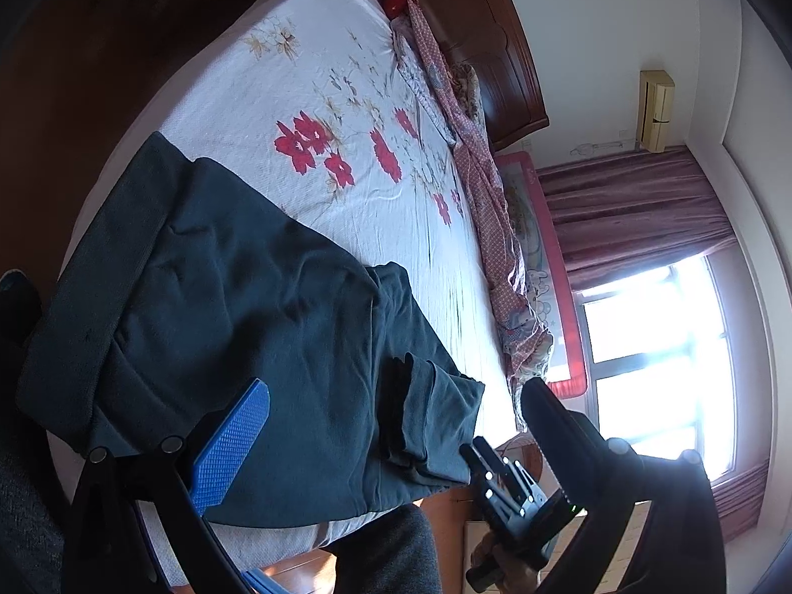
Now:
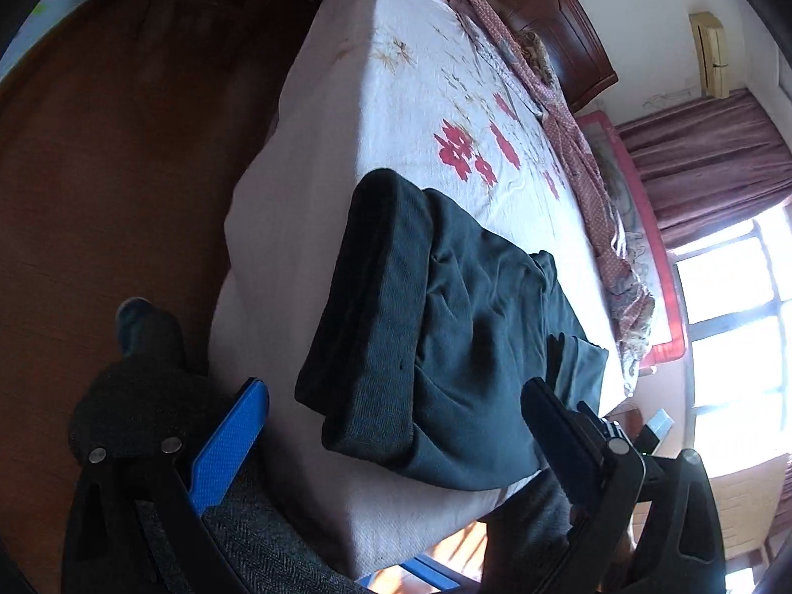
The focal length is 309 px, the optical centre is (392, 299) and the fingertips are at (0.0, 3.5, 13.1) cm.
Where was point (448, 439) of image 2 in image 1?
[140, 436]
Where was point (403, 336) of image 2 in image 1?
[101, 304]
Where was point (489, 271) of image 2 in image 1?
[285, 266]
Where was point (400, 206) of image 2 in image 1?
[135, 164]
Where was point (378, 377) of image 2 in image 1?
[55, 339]
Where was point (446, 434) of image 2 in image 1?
[137, 430]
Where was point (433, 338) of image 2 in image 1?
[142, 318]
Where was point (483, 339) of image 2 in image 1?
[246, 340]
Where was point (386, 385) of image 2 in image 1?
[63, 351]
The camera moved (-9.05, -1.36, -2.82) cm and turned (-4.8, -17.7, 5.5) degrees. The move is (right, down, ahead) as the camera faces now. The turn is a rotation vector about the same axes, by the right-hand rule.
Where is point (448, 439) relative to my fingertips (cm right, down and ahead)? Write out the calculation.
In image 1: (140, 436)
Lens distortion: too large to triangulate
Depth ≈ 14.4 cm
Right of the camera ≈ 2.9 cm
Down from the camera ≈ 7.1 cm
Offset = (right, down, depth) - fingertips = (2.9, 7.1, 14.4) - (0.0, 3.5, 13.1) = (2.9, 3.6, 1.3) cm
If I closed now, would that point be between the fingertips? no
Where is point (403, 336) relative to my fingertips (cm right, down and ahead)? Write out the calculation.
In image 1: (101, 304)
Lens distortion: too large to triangulate
Depth ≈ 13.5 cm
Right of the camera = (x - centre x) × depth / focal length = (403 - 392) × 13.5 / 309 = 0.5 cm
Down from the camera = (y - centre y) × depth / focal length = (336 - 299) × 13.5 / 309 = 1.6 cm
Offset = (right, down, depth) - fingertips = (0.5, 1.6, 13.5) - (0.0, 3.5, 13.1) = (0.5, -1.9, 0.4) cm
If I closed now, would that point be between the fingertips? maybe
